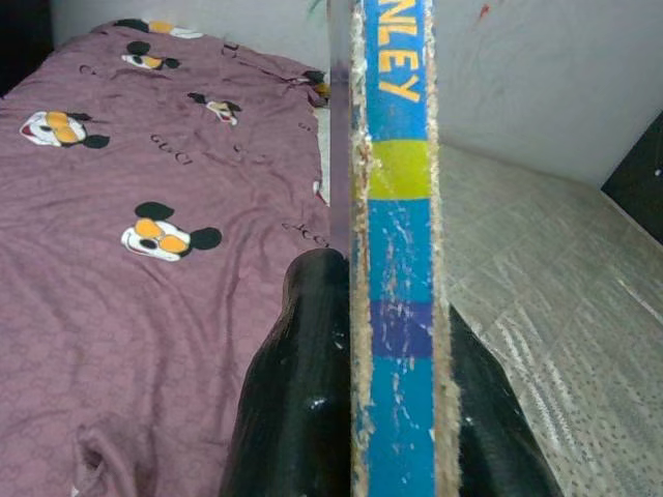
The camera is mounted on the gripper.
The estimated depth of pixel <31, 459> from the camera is 348 mm.
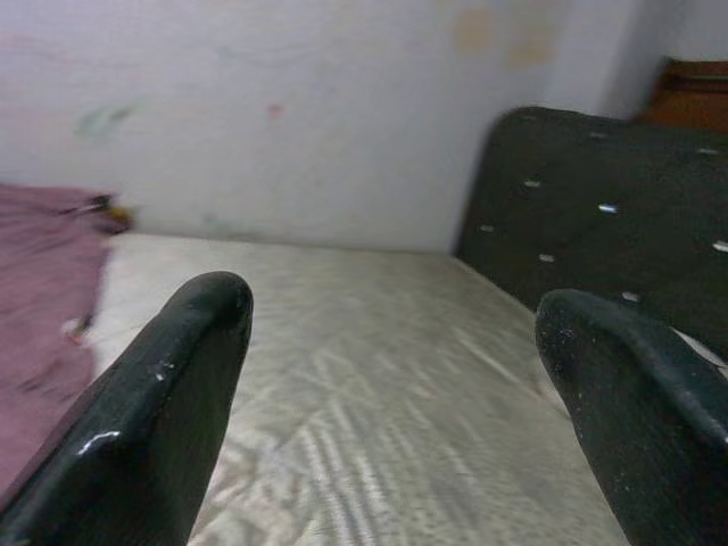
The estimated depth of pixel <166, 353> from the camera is 69 mm.
